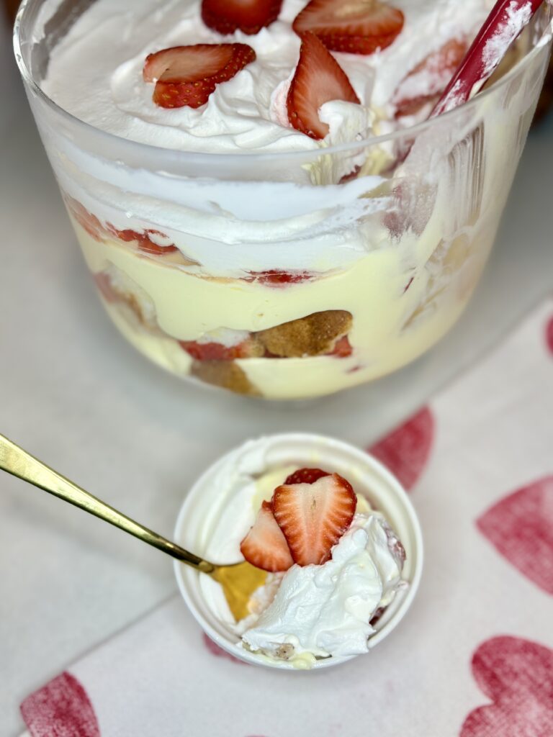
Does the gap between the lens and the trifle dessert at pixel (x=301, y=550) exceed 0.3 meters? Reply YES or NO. YES
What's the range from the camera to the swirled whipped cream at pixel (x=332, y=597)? Its depth is about 0.466 meters.
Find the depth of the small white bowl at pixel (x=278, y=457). The depth is 0.534 meters.
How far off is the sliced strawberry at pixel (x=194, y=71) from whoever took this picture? Looks like 0.492 meters.
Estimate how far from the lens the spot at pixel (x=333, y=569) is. It's 0.468 meters away.
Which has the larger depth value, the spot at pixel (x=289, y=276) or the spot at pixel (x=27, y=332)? It's the spot at pixel (x=27, y=332).
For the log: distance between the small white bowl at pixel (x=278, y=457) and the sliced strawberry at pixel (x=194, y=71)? Around 0.155 meters, point to point.
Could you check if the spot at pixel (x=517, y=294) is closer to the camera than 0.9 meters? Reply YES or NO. YES
